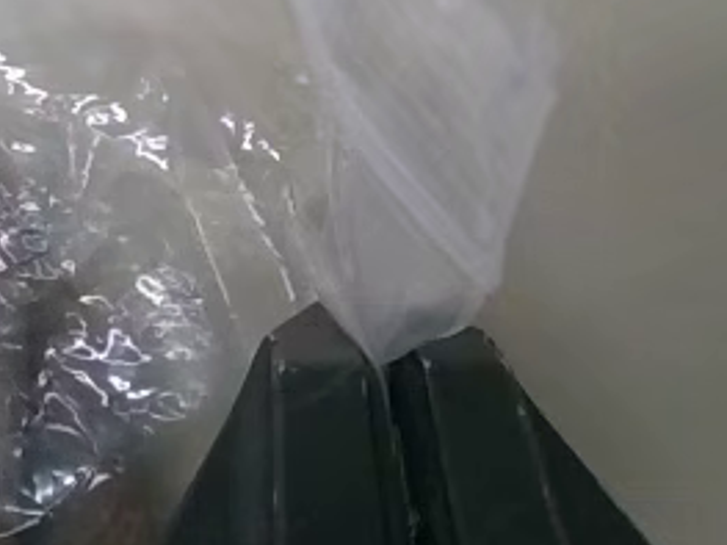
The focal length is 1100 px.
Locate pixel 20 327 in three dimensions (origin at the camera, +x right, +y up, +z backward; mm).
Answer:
(-31, -5, -98)

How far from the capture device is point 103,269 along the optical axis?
0.326 ft

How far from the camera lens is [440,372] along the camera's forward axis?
77 mm

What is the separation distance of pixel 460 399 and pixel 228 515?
18 mm

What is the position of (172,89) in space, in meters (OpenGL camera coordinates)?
(-0.018, 0.017, -0.103)

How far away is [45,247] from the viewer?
10.0cm

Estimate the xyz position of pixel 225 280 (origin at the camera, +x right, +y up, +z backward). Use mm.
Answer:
(-12, -1, -97)

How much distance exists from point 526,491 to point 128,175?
5.1 centimetres

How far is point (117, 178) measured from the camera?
102 mm

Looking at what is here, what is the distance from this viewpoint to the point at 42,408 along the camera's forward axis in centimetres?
9.5

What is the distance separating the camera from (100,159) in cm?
10.3

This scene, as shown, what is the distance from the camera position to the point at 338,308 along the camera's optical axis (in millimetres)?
85

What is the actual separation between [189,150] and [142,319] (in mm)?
16

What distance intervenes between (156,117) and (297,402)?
41 mm

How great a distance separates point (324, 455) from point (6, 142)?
54mm

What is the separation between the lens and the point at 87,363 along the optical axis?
0.10 metres

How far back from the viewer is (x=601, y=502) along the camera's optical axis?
7.2cm
